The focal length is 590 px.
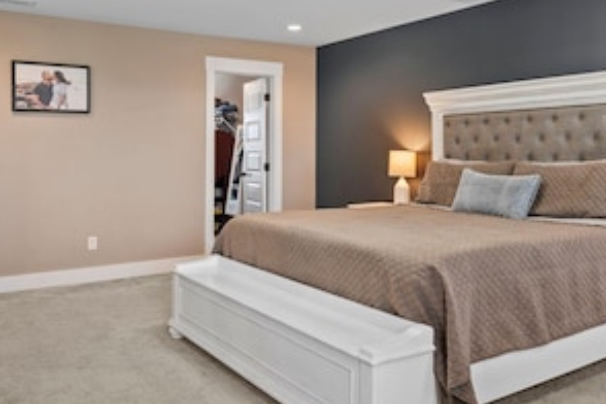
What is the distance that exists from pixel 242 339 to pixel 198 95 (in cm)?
340

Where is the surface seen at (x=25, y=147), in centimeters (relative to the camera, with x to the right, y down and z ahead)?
(-236, -48, 515)

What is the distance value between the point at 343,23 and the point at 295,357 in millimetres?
3737

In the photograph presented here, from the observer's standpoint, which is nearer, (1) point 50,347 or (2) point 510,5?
(1) point 50,347

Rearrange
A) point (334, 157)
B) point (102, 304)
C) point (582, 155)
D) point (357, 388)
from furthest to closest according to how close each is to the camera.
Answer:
point (334, 157)
point (102, 304)
point (582, 155)
point (357, 388)

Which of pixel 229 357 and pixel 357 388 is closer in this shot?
pixel 357 388

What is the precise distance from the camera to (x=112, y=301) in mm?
4781

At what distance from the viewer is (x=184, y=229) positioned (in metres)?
5.98

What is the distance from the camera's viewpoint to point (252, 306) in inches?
116

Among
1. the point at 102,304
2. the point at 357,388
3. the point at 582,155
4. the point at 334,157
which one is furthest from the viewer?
the point at 334,157

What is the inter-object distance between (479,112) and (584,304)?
2.17m

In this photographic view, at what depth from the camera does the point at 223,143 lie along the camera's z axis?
8.38 m

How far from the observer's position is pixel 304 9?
4.92 meters

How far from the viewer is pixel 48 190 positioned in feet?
17.3

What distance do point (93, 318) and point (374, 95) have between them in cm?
334

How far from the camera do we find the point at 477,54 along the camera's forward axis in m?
4.86

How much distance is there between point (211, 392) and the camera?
3.03 meters

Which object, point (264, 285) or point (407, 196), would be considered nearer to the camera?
point (264, 285)

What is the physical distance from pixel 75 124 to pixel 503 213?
12.3 ft

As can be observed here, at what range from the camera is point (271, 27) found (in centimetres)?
564

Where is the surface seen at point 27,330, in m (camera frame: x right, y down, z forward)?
(-1.82, 0.85, 4.06)

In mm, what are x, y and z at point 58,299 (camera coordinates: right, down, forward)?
(-1932, 766, 4834)

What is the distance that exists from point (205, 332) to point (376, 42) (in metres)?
3.63
